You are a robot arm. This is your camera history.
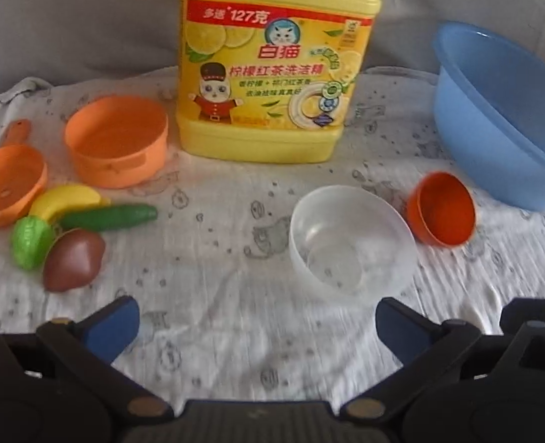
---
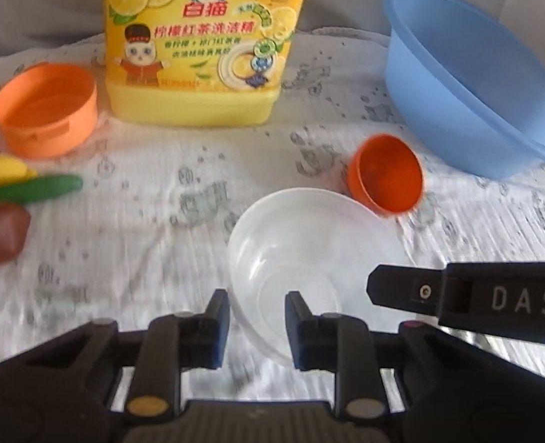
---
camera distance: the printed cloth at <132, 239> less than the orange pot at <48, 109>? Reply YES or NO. YES
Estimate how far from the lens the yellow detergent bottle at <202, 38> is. approximately 9.3 inches
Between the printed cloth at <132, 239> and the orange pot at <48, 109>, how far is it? approximately 6.2 inches
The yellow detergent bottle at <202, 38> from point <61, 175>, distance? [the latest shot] approximately 5.5 inches
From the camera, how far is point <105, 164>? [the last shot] approximately 10.2 inches
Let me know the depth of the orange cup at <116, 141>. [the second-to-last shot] approximately 12.2 inches
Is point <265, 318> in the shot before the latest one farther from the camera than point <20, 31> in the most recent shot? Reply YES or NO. NO
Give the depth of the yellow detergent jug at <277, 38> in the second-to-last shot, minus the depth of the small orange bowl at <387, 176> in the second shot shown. -2.1 inches
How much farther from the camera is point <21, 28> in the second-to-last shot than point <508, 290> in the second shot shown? 10.2 inches
